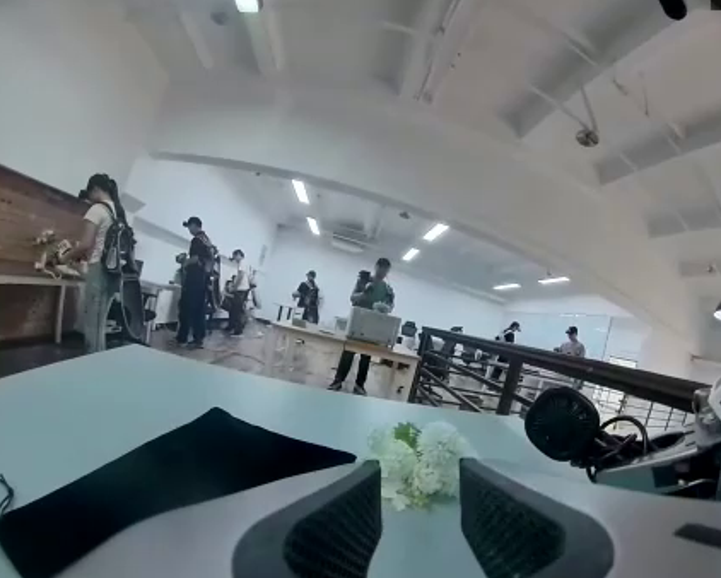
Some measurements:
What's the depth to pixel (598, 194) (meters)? It's about 2.678 meters away.
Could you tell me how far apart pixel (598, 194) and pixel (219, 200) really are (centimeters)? About 597.0 centimeters.
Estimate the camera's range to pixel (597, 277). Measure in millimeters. Maybe 2601 millimeters.
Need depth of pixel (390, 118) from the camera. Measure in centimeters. About 256.9 centimeters.
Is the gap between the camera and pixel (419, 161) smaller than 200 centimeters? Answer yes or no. no
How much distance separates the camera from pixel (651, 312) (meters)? Depth: 2.633 meters.
